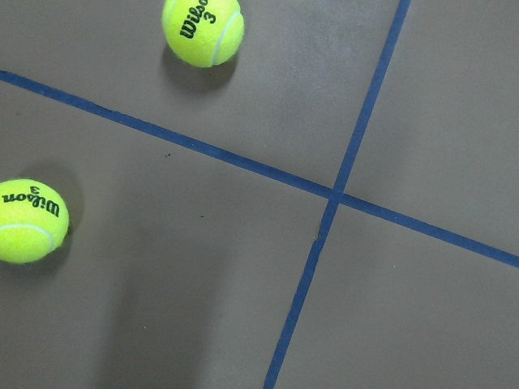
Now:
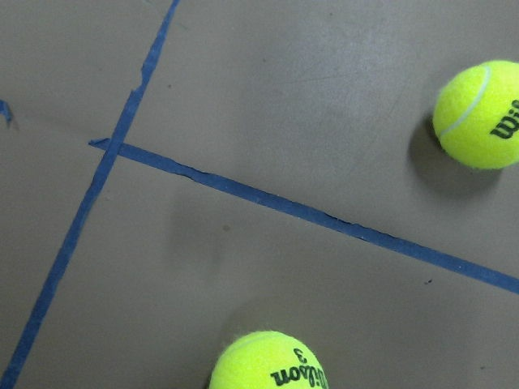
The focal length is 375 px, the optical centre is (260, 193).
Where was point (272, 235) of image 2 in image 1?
[52, 119]
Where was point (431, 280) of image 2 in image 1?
[169, 154]
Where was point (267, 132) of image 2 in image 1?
[53, 40]
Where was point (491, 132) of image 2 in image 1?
[180, 33]
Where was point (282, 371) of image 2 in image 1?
[11, 195]
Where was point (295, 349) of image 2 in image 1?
[33, 186]
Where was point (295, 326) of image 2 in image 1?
[66, 185]
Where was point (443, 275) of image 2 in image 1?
[179, 150]
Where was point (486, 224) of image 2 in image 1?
[217, 113]
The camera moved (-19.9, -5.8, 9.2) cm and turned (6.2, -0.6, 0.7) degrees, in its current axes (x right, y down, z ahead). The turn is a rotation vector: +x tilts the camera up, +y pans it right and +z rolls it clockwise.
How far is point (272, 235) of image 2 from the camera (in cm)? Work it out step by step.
In image 1: (52, 119)
Lens distortion: small
Corrected for the turn = (52, 119) rotated by (-6.2, 0.6, -0.7) degrees = (60, 163)
Parallax in x = 60 − 272 = -212 px
Pixels from centre = 60 − 260 = -200 px
Depth = (focal length × move right − pixels from centre × move ahead) / parallax = (375 × (-19.9) − (-200) × 9.2) / (-212) = (-7462.5 − (-1840)) / (-212) = -5622.5 / (-212) = 26.5 cm
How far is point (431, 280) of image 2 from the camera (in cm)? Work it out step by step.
In image 1: (169, 154)
Lens distortion: small
Corrected for the turn = (169, 154) rotated by (-6.2, 0.6, -0.7) degrees = (173, 196)
Parallax in x = 173 − 431 = -258 px
Pixels from centre = 173 − 260 = -87 px
Depth = (focal length × move right − pixels from centre × move ahead) / parallax = (375 × (-19.9) − (-87) × 9.2) / (-258) = (-7462.5 − (-800.4)) / (-258) = -6662.1 / (-258) = 25.8 cm
